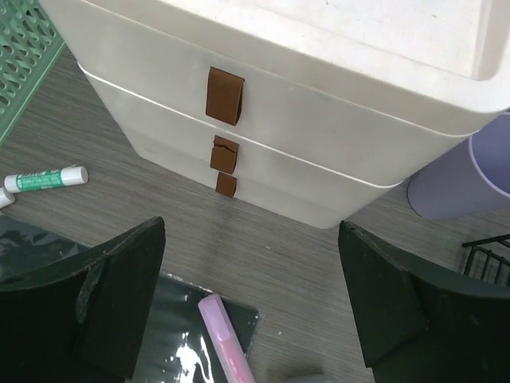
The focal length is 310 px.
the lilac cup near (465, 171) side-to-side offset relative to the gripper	19 cm to the right
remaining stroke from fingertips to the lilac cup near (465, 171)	11 cm
